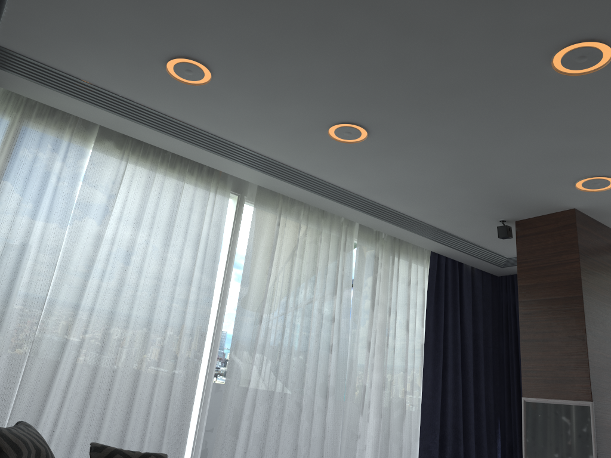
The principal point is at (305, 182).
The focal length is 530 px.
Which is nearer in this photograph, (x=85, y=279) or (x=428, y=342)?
(x=85, y=279)

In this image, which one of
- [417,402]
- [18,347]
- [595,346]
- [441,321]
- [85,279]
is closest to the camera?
[18,347]

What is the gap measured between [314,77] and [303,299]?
2171mm

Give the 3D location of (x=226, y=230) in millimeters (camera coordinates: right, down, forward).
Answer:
(-634, 389, 4224)

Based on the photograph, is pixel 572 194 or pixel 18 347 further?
pixel 572 194

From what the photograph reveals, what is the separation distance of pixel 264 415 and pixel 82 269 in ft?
5.47

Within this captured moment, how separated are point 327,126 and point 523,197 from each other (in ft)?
5.41

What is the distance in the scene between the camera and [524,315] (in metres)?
3.98

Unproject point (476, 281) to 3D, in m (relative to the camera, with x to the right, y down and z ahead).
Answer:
(1.84, 1.07, 5.68)

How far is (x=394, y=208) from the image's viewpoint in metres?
4.37

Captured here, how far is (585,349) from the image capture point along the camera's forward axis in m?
3.54

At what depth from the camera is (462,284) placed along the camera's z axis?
217 inches

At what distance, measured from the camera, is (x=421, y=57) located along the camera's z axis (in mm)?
2531

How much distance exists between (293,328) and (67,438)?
1721 millimetres

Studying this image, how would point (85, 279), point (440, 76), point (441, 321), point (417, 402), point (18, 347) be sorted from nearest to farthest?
point (440, 76) < point (18, 347) < point (85, 279) < point (417, 402) < point (441, 321)

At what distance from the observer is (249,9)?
2.37 metres

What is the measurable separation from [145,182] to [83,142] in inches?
19.4

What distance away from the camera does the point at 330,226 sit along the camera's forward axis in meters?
4.66

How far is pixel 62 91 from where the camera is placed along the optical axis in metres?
3.24

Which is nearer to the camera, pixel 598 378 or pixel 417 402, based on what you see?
pixel 598 378

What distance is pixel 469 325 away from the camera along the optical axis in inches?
212

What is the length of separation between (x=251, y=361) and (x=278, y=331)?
334 mm

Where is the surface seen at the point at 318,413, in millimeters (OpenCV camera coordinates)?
(101, 1817, 4133)
